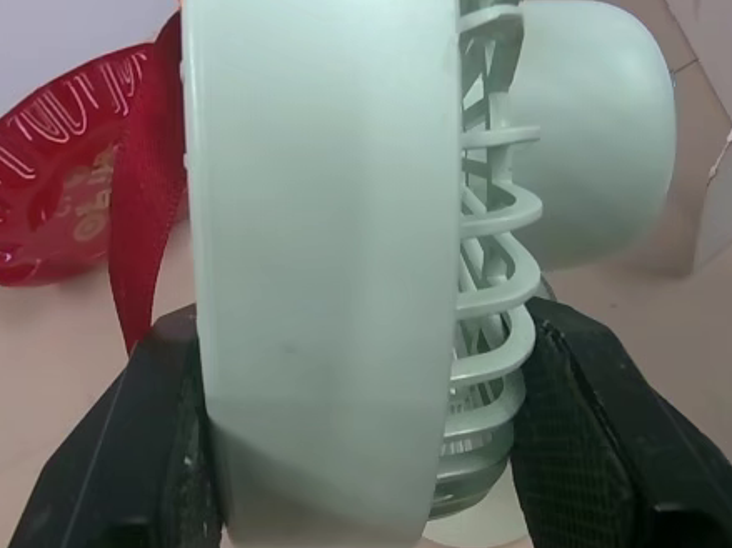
Input: What's the z-distance of the point at column 315, row 145 from the camera?
Output: 6.0 centimeters
Input: How far back from the lens is the point at column 25, row 239?
Output: 48.4 centimeters
Input: From where the camera stands, is the point at column 255, row 352 or the point at column 74, row 225 closer?
Output: The point at column 255, row 352
Input: depth from camera for the point at column 230, row 242
Output: 6.0 centimeters
Input: What is the true 3D distance from the point at column 74, row 225 to the point at column 230, row 242?
Output: 47.7 centimeters
Input: What is the distance between the camera and the point at column 242, row 130?
Output: 5.9 centimeters
Input: Report the depth value at the point at column 267, row 160.
Output: 6.0 centimeters
